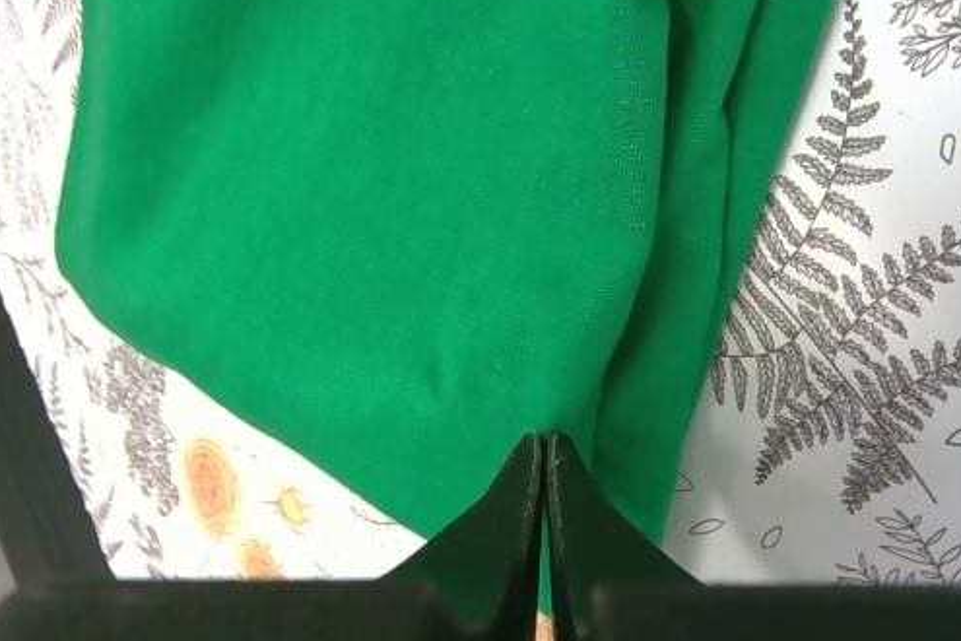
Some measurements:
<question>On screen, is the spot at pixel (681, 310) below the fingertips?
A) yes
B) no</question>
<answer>B</answer>
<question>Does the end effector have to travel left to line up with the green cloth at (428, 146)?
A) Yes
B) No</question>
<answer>A</answer>
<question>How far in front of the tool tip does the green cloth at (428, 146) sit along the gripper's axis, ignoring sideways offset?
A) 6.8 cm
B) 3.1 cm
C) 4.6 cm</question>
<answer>A</answer>
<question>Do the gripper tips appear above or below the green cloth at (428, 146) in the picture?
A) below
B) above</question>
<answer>A</answer>
